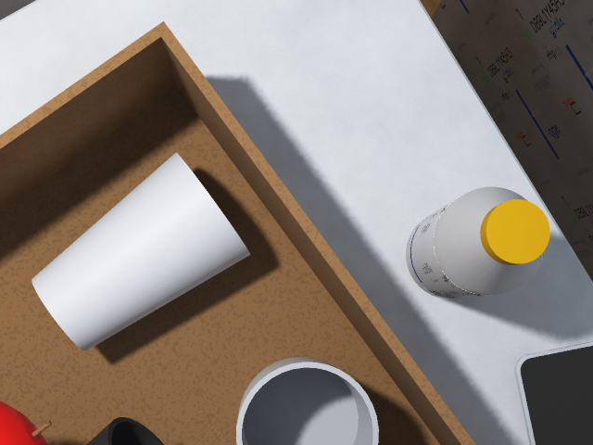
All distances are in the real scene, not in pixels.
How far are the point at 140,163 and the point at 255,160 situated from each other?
0.451ft

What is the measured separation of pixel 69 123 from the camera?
57.7 cm

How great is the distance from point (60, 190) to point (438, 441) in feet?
0.909

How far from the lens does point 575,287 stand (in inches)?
26.10

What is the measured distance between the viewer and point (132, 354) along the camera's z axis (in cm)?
64.5

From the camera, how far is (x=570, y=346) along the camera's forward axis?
2.148 ft

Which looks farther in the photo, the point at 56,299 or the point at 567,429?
the point at 567,429

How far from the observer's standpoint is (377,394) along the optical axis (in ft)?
2.129

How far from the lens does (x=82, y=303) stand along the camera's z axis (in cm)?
58.4

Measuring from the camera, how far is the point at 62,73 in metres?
0.662

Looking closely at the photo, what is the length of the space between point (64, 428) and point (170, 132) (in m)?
0.191

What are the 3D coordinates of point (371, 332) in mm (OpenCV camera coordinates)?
(40, 59, 573)

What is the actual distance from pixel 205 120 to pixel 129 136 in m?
0.054

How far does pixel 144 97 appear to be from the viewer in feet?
2.075

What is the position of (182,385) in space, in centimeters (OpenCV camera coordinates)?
(-6.9, 9.9, 64.5)

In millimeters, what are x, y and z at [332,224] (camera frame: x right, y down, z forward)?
(22, 1, 660)

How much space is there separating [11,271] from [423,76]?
28.3 cm

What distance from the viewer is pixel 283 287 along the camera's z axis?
0.653 m

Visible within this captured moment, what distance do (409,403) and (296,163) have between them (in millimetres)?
164
